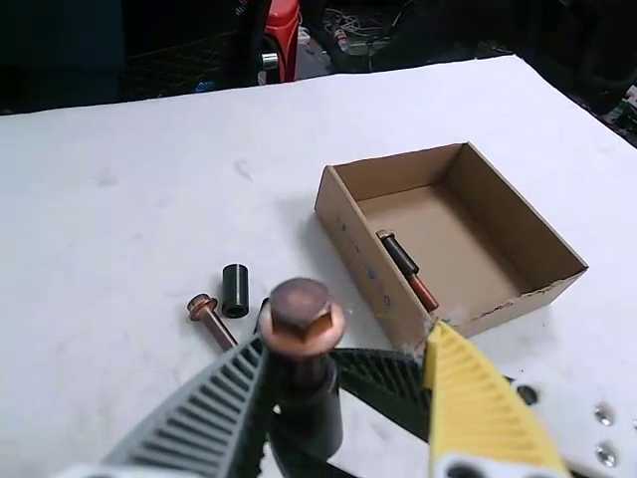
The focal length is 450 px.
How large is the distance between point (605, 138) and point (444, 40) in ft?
4.098

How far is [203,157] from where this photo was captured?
46.0 centimetres

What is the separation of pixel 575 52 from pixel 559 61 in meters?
0.055

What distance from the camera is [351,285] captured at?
1.296 ft

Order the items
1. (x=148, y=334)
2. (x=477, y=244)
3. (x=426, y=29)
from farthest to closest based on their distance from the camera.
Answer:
(x=426, y=29)
(x=477, y=244)
(x=148, y=334)

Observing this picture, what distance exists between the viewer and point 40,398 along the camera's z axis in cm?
29.4

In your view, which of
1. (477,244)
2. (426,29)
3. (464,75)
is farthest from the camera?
(426,29)

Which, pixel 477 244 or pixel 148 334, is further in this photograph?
pixel 477 244

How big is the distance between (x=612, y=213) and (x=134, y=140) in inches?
21.46

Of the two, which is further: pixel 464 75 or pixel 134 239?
pixel 464 75

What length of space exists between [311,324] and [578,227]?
49.7 cm

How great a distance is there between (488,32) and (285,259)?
1.530m

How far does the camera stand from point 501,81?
0.704 metres

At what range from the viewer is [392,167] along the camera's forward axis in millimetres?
464

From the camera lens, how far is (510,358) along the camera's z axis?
0.373 metres

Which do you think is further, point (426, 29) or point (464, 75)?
point (426, 29)

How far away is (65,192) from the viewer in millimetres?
404

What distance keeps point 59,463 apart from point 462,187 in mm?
426

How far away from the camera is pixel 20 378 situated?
300 mm

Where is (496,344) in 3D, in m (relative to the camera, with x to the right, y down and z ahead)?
(0.148, 0.087, 0.380)

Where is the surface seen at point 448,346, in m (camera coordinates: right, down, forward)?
(0.031, 0.026, 0.110)

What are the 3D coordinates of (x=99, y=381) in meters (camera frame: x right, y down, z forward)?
(-0.150, 0.095, 0.306)

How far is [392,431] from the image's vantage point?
31.9 cm
